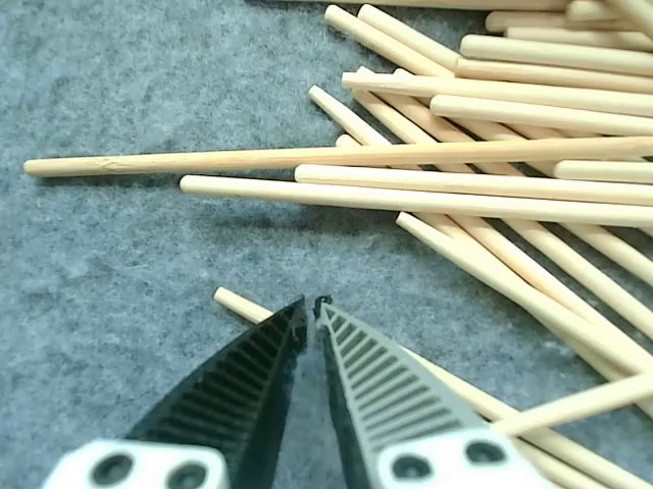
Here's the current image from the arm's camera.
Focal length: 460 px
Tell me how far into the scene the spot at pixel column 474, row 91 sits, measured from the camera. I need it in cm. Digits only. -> 12.6
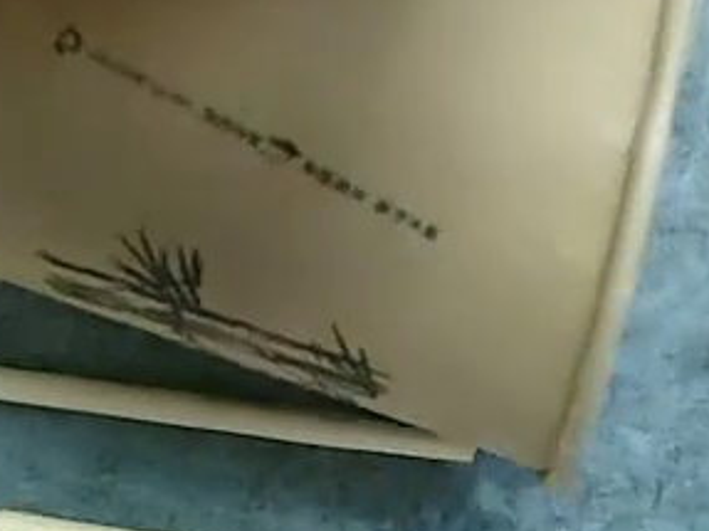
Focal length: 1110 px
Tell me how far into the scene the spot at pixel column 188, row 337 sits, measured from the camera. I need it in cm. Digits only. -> 15.0
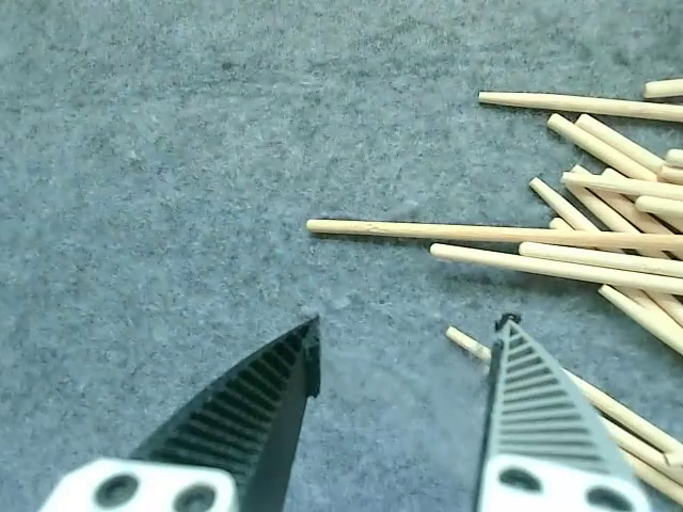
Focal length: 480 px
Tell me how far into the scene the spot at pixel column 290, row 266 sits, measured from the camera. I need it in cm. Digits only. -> 21.0
